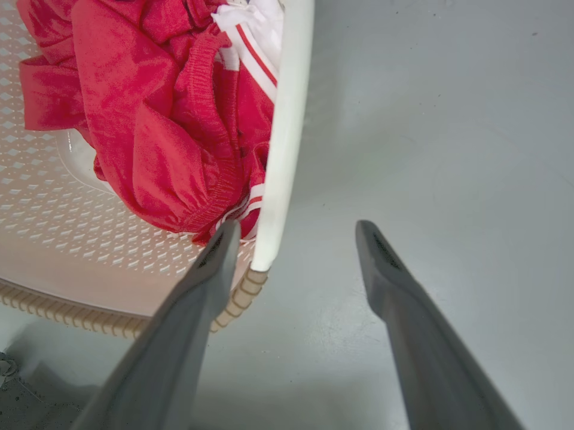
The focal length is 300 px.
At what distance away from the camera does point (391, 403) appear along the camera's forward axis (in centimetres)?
35.6

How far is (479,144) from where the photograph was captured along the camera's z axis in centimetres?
25.1

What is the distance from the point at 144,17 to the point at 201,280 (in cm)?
24.7

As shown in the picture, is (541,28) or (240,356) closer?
(541,28)

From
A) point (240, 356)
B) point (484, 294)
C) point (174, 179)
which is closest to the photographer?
point (174, 179)

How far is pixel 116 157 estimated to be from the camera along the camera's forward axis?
238 mm

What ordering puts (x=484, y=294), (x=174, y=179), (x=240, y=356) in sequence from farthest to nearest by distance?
(x=240, y=356)
(x=484, y=294)
(x=174, y=179)

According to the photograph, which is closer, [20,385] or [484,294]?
[484,294]

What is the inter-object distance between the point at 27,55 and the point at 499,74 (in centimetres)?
42.6

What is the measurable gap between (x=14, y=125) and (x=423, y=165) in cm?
38.5

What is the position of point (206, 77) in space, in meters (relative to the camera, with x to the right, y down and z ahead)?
(-0.059, -0.101, 0.216)

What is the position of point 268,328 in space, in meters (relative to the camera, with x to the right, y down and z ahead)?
(-0.022, 0.134, 0.352)

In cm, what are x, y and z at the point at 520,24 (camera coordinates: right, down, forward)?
(18.3, -15.0, 21.8)

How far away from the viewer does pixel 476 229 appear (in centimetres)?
27.3

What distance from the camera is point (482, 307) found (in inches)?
11.61

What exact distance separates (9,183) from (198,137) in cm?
18.8

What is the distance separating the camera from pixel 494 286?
0.940ft

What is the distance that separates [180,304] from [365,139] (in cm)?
23.2

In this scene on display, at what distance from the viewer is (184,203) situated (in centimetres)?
22.2

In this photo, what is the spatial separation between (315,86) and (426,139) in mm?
109

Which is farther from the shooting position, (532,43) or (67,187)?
(67,187)

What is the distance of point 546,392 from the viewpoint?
1.022 feet

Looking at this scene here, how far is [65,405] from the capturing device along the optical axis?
16.03 inches
